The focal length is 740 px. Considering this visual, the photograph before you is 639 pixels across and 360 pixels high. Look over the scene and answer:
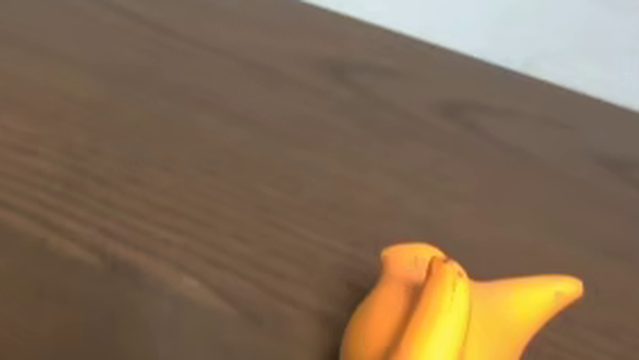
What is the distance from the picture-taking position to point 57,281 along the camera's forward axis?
28.8 centimetres

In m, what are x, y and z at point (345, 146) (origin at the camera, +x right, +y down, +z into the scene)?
(0.013, -0.020, 0.442)

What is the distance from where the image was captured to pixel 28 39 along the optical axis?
43.1cm

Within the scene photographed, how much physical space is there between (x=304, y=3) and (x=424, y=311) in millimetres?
402

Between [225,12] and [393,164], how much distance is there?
186 mm

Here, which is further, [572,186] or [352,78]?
[352,78]

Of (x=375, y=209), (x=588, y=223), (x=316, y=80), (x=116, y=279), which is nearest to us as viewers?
(x=116, y=279)

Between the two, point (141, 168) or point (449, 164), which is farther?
point (449, 164)

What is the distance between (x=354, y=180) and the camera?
0.416 m

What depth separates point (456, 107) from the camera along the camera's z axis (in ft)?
1.723

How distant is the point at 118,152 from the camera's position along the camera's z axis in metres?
0.369

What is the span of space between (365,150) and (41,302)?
0.224 m

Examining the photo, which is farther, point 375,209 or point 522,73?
point 522,73

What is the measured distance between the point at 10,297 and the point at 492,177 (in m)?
0.296

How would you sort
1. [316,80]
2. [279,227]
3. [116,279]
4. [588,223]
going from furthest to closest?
[316,80] > [588,223] > [279,227] > [116,279]

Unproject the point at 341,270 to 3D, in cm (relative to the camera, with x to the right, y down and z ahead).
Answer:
(0.9, 4.3, 35.2)

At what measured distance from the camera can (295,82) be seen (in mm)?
485

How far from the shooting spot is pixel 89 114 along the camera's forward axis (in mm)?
388

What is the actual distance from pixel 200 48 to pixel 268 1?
0.111 m

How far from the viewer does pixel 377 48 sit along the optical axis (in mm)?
563

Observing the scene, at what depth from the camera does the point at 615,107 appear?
23.77 inches

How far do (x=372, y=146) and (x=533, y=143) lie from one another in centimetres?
12.5

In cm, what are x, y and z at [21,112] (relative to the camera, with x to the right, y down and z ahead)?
(-15.7, -3.6, 37.1)
